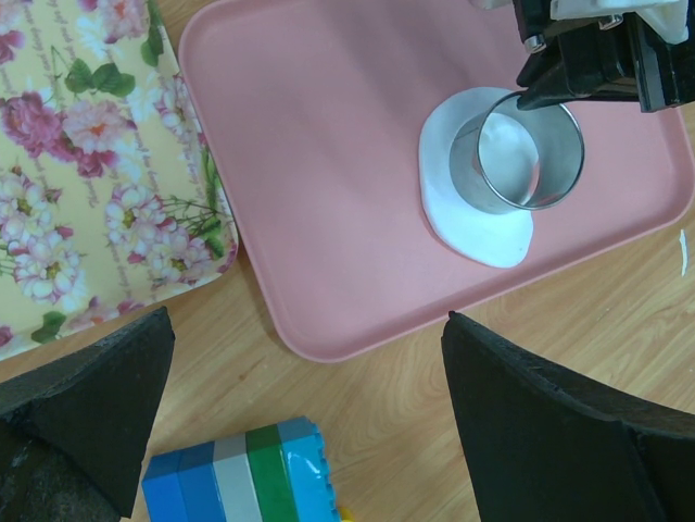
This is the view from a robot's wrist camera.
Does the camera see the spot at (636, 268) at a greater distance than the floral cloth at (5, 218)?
Yes.
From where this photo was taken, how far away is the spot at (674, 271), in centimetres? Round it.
35 centimetres.
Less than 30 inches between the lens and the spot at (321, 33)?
Yes.
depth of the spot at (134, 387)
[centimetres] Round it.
11 centimetres.
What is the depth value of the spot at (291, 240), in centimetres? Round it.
29 centimetres.
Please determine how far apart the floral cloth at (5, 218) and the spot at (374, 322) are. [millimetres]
223 millimetres.
